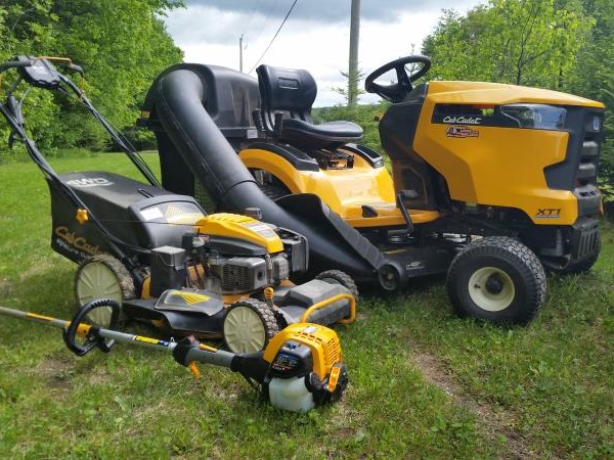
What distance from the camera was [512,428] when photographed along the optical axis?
2.86 m

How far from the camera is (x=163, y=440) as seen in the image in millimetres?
2759

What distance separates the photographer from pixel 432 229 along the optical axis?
4818 mm

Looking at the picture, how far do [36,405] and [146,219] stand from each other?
1494mm

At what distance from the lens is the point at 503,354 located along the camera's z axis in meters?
3.62

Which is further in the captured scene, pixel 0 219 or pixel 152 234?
pixel 0 219

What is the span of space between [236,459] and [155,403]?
0.69 meters

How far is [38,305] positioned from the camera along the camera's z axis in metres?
4.76

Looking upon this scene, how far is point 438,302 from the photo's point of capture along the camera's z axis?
4.65m

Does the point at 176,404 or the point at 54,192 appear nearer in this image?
the point at 176,404

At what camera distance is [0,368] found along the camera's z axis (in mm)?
3573

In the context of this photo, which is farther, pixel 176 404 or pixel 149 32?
pixel 149 32

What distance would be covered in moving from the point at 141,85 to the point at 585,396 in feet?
107

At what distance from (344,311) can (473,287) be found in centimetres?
90

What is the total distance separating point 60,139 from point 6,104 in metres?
24.8

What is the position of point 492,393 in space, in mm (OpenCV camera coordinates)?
(969, 852, 3184)

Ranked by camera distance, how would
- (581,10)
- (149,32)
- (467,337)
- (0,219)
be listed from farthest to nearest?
1. (149,32)
2. (581,10)
3. (0,219)
4. (467,337)

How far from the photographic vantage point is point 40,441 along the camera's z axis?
2.79m

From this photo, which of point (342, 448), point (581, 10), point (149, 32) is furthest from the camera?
point (149, 32)

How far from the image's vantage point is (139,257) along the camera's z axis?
4317 millimetres

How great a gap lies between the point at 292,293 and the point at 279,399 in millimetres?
965

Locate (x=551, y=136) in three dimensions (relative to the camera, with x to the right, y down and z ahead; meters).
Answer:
(1.61, -0.62, 3.99)

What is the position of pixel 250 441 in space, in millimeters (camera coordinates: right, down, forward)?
(-249, 932, 2760)
